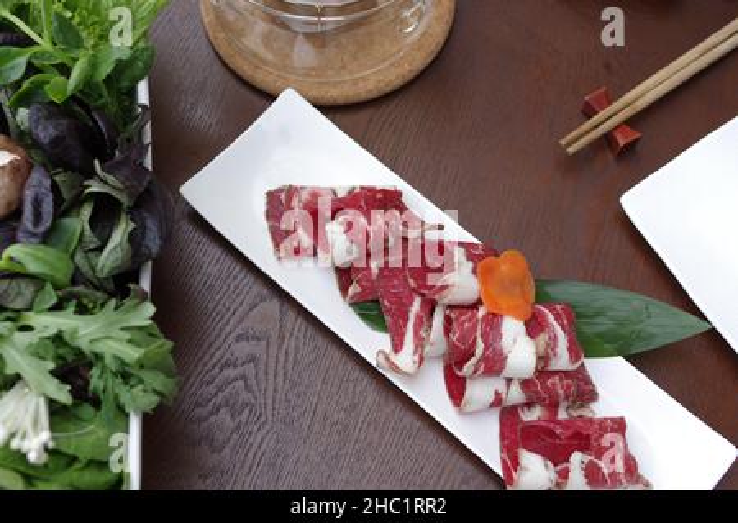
Query: Determine the physical width of the orange carrot garnish.
Result: ~3.4 cm
Query: Estimate the true distance between the orange carrot garnish @ x=507, y=286 and the sliced raw beef @ x=519, y=389.
Result: ~6.4 cm
Query: What would a ruler say the sliced raw beef @ x=519, y=389 is, lengthwise?
Result: ~9.0 cm
